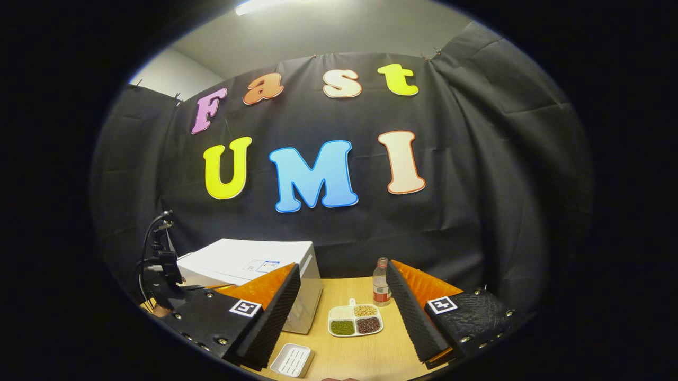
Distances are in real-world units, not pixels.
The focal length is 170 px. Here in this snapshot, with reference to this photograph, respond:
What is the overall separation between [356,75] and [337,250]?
0.96m

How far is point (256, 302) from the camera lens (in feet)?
0.25

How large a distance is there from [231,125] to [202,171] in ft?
1.01

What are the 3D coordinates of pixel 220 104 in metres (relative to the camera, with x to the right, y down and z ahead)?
(-0.688, -0.584, 0.659)

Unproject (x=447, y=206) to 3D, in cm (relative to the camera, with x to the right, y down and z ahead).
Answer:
(46.3, 6.0, 62.6)

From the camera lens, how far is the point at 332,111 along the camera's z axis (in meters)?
0.67

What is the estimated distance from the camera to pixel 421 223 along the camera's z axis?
65.8 cm

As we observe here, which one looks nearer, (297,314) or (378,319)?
(297,314)

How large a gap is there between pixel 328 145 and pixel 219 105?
2.431 feet

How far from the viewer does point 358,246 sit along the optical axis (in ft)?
2.25

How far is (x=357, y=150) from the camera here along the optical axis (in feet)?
2.22

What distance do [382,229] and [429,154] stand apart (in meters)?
0.42

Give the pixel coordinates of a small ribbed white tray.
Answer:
[292, 360]

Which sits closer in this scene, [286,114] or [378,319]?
[378,319]

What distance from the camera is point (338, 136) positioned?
0.68 metres

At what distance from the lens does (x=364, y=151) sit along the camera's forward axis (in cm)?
67.6

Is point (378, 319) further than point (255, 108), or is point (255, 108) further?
point (255, 108)

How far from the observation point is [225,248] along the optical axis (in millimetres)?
472
